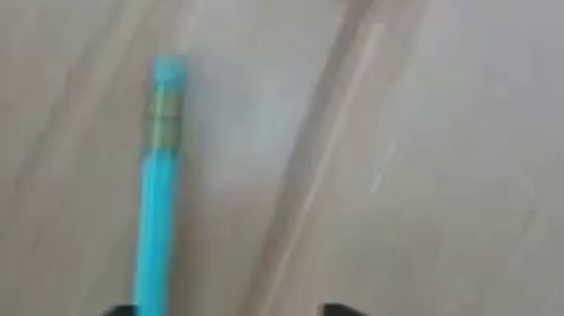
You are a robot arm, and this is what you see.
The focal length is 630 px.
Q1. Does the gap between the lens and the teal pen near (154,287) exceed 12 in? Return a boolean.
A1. False

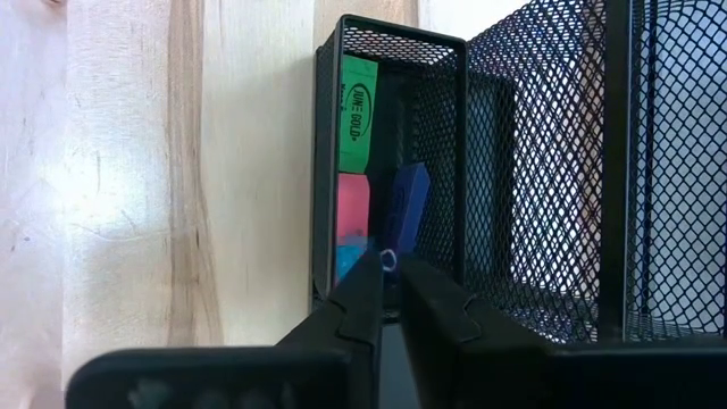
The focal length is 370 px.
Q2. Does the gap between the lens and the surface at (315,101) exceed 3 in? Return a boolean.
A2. True

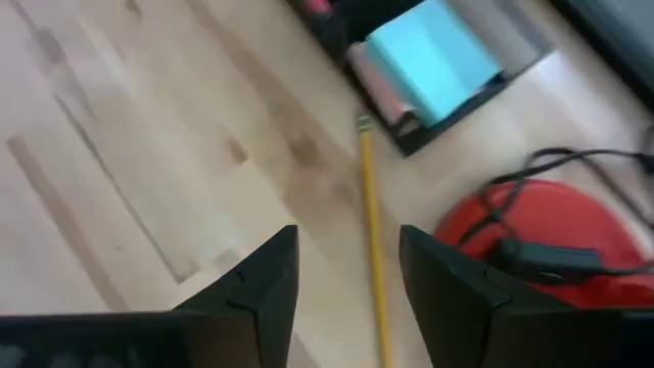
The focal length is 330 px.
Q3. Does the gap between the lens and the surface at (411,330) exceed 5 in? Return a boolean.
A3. True

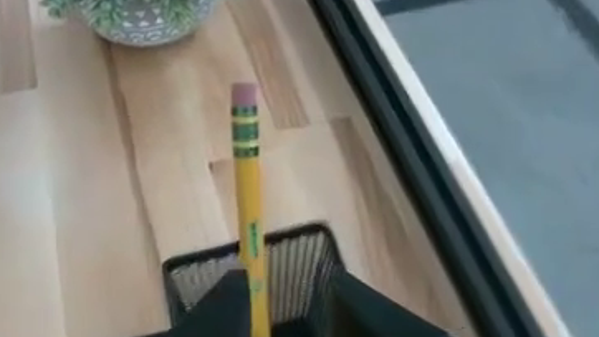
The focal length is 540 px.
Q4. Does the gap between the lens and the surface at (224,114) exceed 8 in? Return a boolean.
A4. True

